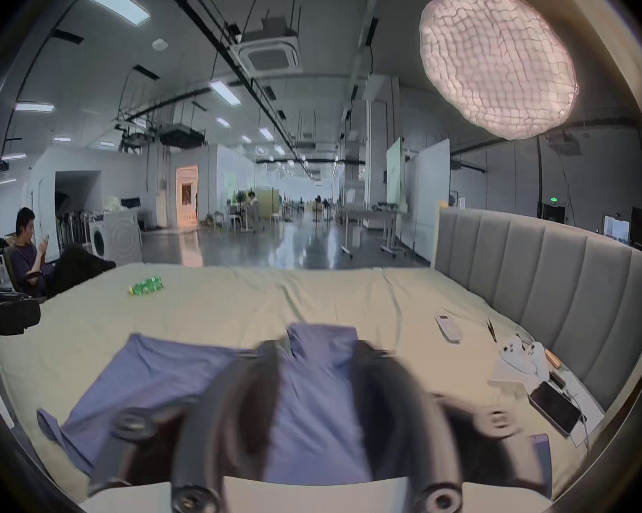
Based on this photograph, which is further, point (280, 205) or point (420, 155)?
point (280, 205)

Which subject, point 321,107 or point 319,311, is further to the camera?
point 321,107

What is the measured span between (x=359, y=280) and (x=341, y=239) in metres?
3.74

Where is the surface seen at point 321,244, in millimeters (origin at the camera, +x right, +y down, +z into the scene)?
(8, -239, 4104)

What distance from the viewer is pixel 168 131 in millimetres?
4560

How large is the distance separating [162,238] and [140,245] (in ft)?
10.58

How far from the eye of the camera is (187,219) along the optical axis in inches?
261.50

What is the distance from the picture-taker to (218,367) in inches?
14.41

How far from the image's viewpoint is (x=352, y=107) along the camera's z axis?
5878 millimetres

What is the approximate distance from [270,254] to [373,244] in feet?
6.74

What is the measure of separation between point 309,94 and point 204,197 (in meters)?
5.21

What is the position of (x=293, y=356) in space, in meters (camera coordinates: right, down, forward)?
(-0.060, 0.216, 0.409)

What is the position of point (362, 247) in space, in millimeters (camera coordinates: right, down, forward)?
(807, -183, 3963)

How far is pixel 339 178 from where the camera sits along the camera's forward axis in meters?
7.25

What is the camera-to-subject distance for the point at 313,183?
740.6 centimetres

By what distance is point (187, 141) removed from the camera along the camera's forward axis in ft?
17.79

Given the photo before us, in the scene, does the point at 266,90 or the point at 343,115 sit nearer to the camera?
the point at 266,90

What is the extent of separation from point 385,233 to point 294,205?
3.65 m

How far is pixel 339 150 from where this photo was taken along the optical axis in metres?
7.47

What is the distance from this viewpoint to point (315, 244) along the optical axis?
4.10 meters

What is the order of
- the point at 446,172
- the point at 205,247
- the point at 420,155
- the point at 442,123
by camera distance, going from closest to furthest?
the point at 446,172
the point at 420,155
the point at 205,247
the point at 442,123

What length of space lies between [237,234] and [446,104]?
834.5 cm

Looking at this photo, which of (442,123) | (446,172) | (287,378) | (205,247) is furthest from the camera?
(442,123)
